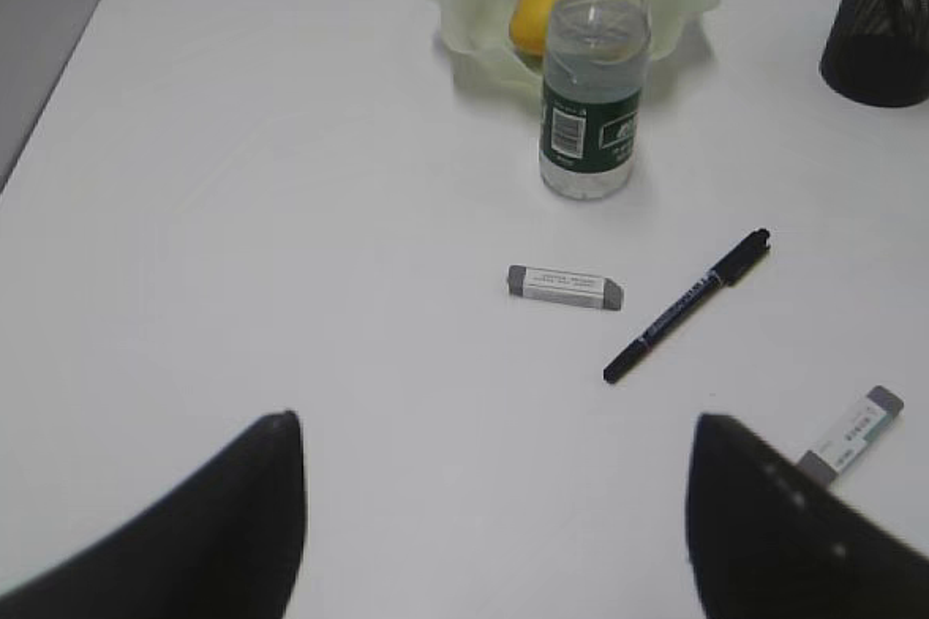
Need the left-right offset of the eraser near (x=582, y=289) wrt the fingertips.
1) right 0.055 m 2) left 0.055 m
1)
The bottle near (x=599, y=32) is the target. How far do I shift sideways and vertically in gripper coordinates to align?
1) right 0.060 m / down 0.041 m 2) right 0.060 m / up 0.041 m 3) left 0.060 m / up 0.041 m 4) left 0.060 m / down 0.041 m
2)
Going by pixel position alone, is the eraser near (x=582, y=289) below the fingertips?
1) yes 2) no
2)
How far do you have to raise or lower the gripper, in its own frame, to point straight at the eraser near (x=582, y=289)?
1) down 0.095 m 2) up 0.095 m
1)
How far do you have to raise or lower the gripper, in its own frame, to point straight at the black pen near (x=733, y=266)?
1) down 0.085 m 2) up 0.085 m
1)
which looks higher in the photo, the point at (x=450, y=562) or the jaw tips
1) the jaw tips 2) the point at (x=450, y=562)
1)
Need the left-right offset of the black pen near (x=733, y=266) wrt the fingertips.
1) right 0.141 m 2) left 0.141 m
1)
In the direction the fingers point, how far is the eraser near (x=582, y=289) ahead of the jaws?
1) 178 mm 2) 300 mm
2)
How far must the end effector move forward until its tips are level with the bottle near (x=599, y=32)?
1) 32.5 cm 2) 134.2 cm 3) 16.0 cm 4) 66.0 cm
1)
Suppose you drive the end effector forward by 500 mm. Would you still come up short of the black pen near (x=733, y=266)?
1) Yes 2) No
2)
